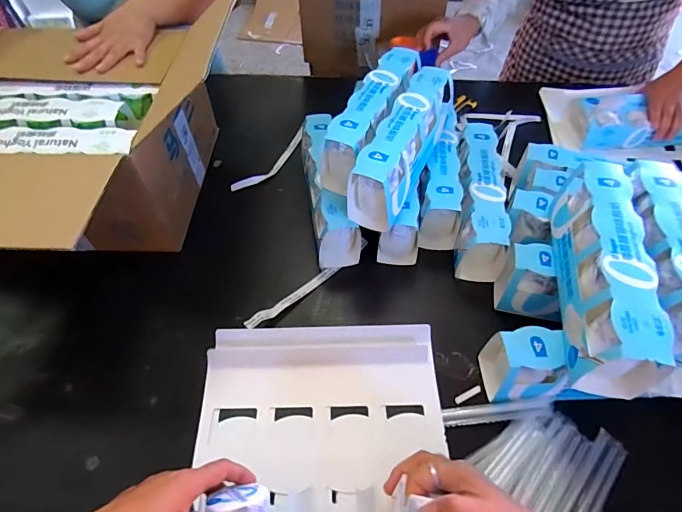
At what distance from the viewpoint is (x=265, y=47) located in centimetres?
244.0

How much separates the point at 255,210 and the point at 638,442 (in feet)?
2.118

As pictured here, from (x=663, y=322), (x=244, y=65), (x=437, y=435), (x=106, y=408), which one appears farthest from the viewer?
(x=244, y=65)

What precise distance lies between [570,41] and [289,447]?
1011mm

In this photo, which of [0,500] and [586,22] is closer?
[0,500]

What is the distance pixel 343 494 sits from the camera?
0.436 metres

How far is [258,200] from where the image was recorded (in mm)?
763

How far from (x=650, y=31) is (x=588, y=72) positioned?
12.9 cm

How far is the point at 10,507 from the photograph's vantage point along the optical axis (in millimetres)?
467

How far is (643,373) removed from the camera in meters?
0.436

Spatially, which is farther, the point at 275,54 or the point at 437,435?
the point at 275,54

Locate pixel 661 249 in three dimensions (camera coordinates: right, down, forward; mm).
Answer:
(354, -7, 468)

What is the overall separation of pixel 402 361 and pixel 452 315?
155 mm

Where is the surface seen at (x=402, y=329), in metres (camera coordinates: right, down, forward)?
(0.077, 0.093, 0.527)

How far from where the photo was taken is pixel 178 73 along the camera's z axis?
0.591 meters

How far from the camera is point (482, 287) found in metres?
0.653

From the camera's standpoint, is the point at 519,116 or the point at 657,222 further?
the point at 519,116

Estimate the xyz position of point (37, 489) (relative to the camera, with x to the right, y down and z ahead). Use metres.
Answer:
(-0.352, 0.270, 0.474)

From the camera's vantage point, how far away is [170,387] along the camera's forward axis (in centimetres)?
56.1

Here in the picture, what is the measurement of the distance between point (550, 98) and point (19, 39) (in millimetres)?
1001

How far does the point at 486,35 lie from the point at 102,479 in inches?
40.58

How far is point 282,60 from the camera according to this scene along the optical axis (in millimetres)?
2356

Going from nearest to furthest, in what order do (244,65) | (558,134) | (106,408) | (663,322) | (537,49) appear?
(663,322), (106,408), (558,134), (537,49), (244,65)
